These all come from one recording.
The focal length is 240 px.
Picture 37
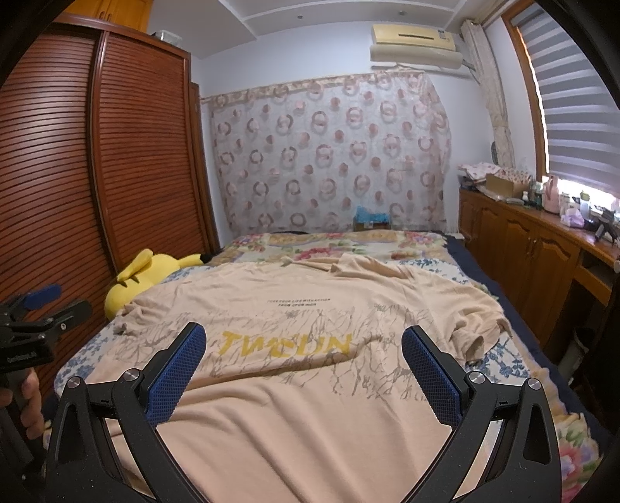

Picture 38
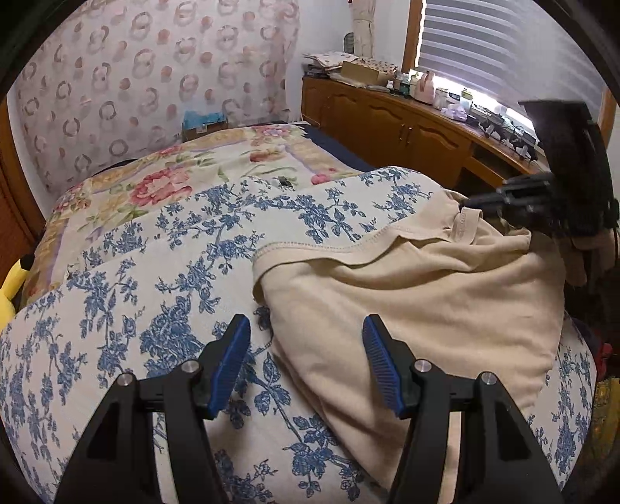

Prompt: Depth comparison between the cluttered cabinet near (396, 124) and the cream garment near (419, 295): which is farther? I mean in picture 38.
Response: Of the pair the cluttered cabinet near (396, 124) and the cream garment near (419, 295), the one farther out is the cluttered cabinet.

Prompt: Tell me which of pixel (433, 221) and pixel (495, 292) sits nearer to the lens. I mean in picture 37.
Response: Weighing pixel (433, 221) against pixel (495, 292) for camera distance, the nearer is pixel (495, 292).

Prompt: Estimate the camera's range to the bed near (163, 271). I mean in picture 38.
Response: Looking through the camera, the bed near (163, 271) is about 0.6 feet away.

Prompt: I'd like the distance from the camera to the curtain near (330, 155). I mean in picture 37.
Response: From the lens, the curtain near (330, 155) is about 6.6 feet away.

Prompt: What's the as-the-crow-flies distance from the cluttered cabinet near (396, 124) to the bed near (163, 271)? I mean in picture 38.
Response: The distance separating the cluttered cabinet near (396, 124) and the bed near (163, 271) is roughly 4.7 feet.

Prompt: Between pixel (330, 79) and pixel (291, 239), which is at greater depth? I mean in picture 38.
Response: Checking pixel (330, 79) against pixel (291, 239), the farther from the camera turns out to be pixel (330, 79).

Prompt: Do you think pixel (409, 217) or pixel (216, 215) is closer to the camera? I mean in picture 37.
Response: Between pixel (216, 215) and pixel (409, 217), the nearer to the camera turns out to be pixel (409, 217).

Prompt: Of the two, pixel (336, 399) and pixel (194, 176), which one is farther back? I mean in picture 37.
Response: When pixel (336, 399) and pixel (194, 176) are compared by camera distance, the farther is pixel (194, 176).

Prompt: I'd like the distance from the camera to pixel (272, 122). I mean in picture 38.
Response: Pixel (272, 122) lies at roughly 5.7 feet from the camera.

